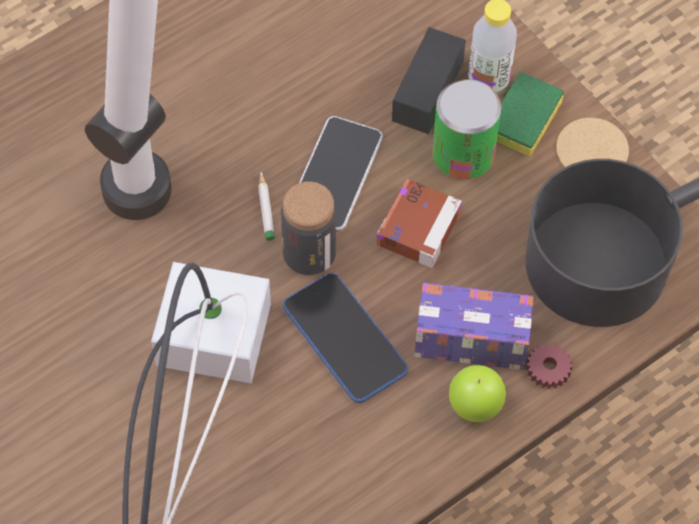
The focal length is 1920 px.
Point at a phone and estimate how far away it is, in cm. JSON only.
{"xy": [342, 162], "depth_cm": 227.6}
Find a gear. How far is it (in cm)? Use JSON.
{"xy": [545, 374], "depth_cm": 214.0}
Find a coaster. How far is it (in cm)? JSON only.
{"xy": [591, 141], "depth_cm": 229.8}
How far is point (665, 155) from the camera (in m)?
3.093
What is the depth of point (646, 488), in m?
2.817
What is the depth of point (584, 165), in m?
2.183
